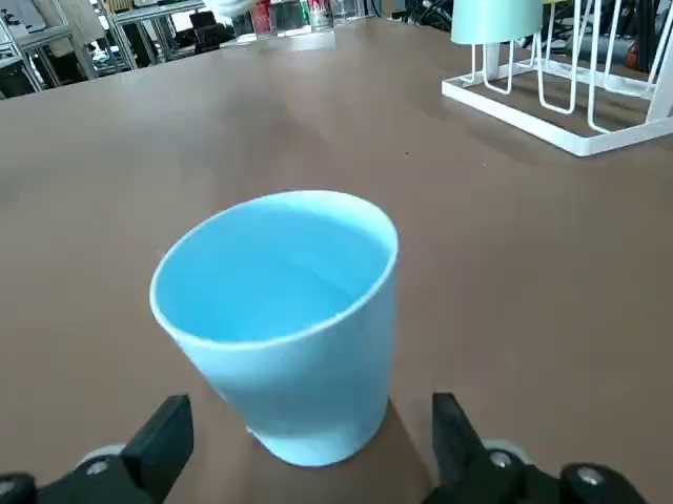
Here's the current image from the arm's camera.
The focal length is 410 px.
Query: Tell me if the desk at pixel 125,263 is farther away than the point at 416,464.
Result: yes
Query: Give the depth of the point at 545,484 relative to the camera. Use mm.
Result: 94 mm, roughly.
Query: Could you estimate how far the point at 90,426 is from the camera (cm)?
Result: 18.6 cm.
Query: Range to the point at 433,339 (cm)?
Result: It's 19.6 cm away.
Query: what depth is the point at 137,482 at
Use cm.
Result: That's 10.5 cm.
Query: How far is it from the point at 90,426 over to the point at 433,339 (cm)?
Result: Estimated: 16.5 cm.
